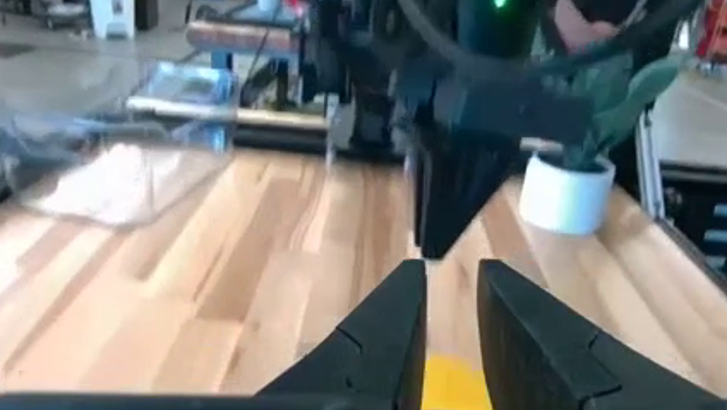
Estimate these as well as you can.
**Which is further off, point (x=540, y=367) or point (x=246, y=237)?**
point (x=246, y=237)

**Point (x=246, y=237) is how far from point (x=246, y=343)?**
about 16.3 centimetres

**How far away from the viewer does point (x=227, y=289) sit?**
about 48.0 centimetres

